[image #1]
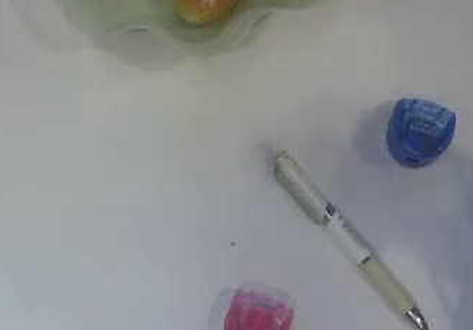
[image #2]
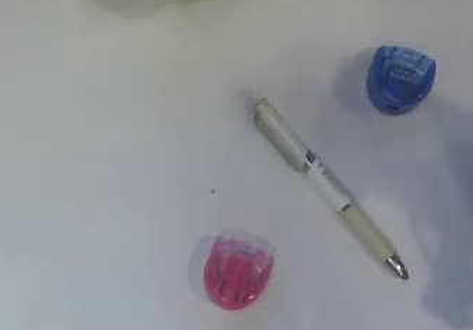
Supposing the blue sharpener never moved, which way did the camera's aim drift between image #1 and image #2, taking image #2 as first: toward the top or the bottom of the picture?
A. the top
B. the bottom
A. the top
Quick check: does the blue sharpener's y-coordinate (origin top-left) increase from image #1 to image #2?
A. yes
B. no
B. no
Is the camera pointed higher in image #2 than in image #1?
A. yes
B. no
B. no
